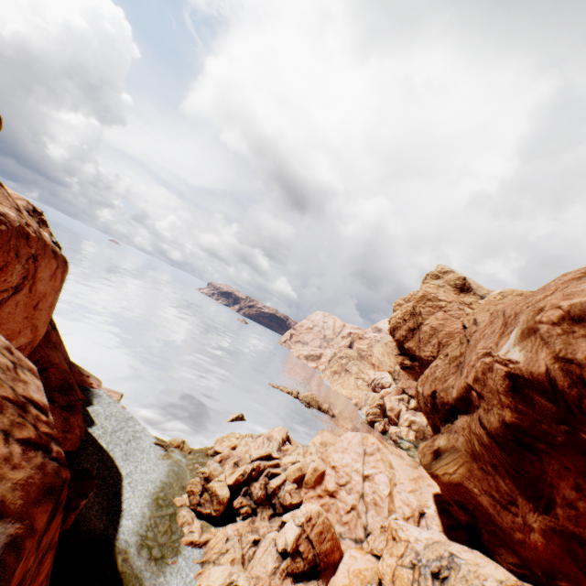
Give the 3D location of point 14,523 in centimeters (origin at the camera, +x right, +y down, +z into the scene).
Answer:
(-264, 218, 278)

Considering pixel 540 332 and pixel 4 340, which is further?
pixel 540 332

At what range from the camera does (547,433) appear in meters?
12.0

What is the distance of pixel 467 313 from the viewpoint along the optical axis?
47.8 m

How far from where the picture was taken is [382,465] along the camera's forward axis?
23.3 metres

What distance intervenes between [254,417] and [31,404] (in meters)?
46.5

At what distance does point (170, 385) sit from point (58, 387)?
22.6 m

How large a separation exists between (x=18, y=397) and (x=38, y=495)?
1.53 m

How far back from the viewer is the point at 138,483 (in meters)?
21.6

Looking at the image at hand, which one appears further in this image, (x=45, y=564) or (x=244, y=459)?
(x=244, y=459)

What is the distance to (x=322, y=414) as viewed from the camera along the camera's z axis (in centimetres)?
6731

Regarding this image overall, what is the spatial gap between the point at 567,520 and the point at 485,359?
667 cm

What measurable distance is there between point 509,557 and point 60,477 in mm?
19485

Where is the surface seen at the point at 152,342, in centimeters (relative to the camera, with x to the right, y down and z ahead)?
(-2799, 994, 5834)

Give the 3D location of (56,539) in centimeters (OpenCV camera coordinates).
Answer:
(-310, 323, 384)

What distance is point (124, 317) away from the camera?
66.5 meters

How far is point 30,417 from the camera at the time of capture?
3908 mm

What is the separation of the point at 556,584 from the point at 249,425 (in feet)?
119

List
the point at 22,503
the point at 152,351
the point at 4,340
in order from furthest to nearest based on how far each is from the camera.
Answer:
the point at 152,351 → the point at 4,340 → the point at 22,503

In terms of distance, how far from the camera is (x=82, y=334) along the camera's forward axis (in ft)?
151

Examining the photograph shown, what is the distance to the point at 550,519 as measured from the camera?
12.3 meters

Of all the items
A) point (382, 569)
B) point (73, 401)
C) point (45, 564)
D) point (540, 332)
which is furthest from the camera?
point (73, 401)

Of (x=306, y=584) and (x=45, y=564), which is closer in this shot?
(x=45, y=564)
